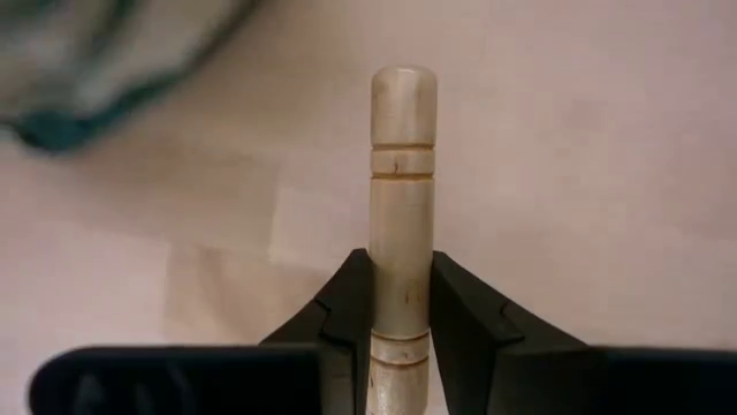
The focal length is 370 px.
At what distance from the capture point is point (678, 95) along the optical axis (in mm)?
147

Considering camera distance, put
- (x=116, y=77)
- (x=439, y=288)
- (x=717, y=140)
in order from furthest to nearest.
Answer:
1. (x=116, y=77)
2. (x=717, y=140)
3. (x=439, y=288)

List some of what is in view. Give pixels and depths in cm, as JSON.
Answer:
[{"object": "pale wooden handle", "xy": [402, 173], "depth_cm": 9.4}]

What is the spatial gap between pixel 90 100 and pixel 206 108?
6.1 centimetres

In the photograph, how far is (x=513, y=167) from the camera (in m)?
0.156

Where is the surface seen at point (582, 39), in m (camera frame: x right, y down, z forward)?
(0.088, -0.068, 0.150)

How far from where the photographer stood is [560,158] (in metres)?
0.153

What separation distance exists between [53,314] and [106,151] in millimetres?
87

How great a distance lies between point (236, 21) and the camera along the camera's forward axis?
168 millimetres

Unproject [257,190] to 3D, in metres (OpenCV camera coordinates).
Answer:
(-0.050, -0.007, 0.170)

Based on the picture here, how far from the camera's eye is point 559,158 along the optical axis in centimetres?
15.3

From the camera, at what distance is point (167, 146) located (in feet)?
0.573

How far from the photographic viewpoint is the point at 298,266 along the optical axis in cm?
16.9

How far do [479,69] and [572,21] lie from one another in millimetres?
41

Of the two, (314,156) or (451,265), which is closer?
(451,265)

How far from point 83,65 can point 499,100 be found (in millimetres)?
195

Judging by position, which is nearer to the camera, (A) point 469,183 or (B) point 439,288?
(B) point 439,288

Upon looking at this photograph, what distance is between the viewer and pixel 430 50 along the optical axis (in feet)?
0.518
